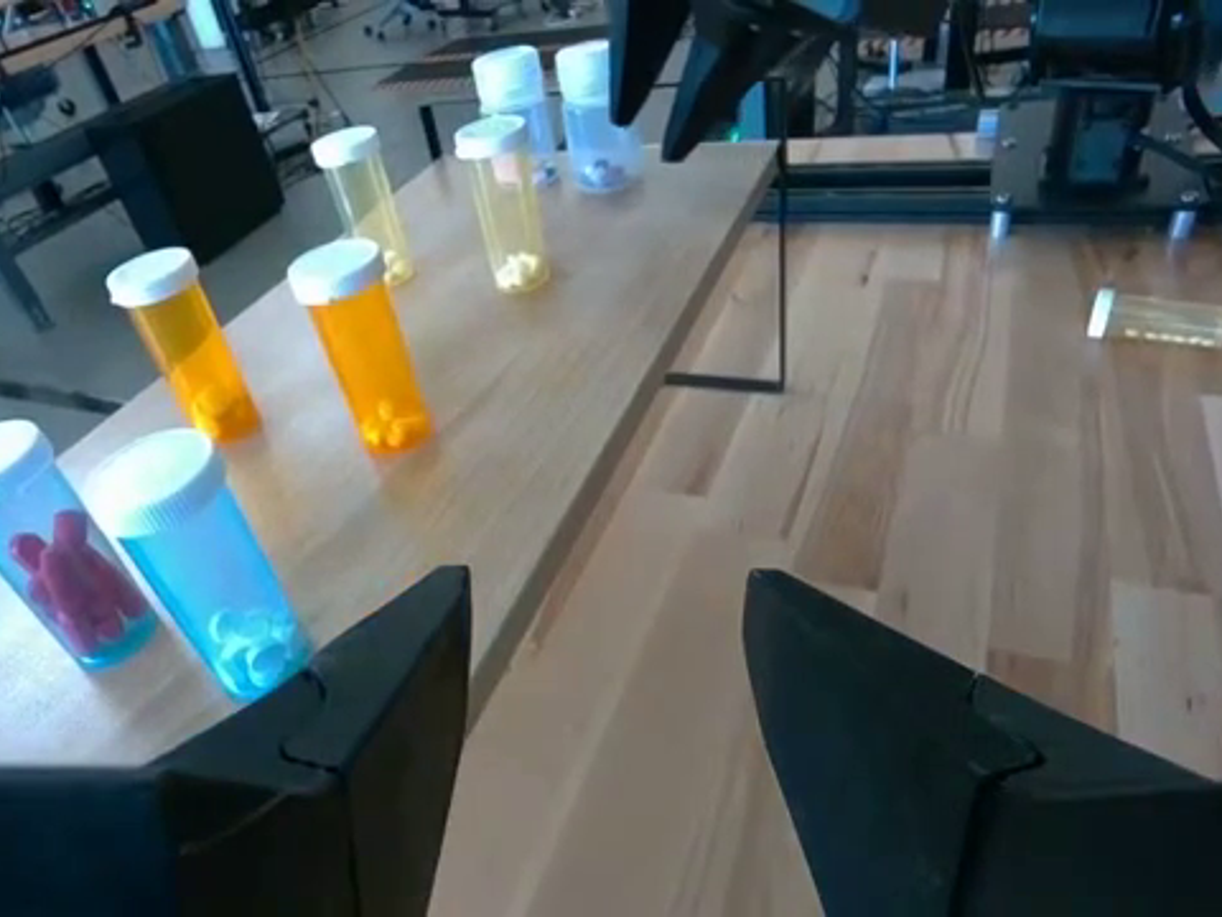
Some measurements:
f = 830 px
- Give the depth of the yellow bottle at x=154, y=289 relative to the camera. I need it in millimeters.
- 253 mm.
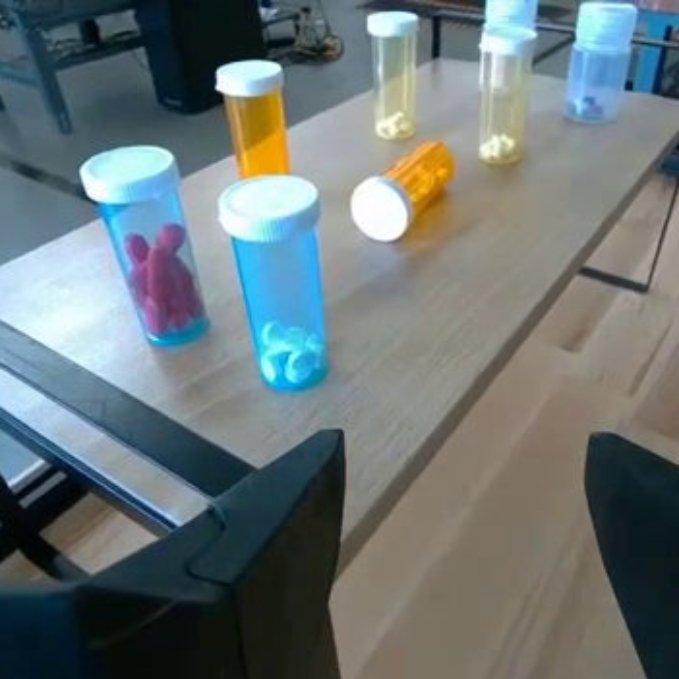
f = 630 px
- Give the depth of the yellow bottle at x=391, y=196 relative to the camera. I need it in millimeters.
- 260 mm.
